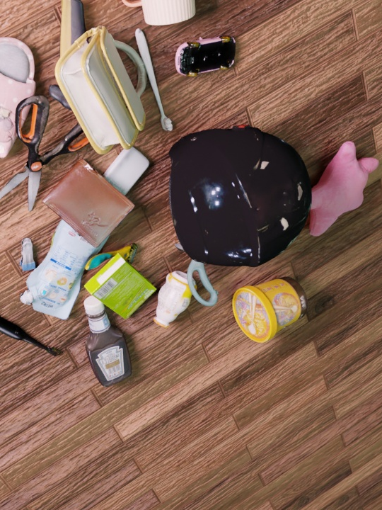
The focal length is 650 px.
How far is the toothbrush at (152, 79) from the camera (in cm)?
106.8
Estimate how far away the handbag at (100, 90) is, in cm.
97.9
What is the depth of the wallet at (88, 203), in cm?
108.3
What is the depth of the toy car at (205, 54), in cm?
107.3
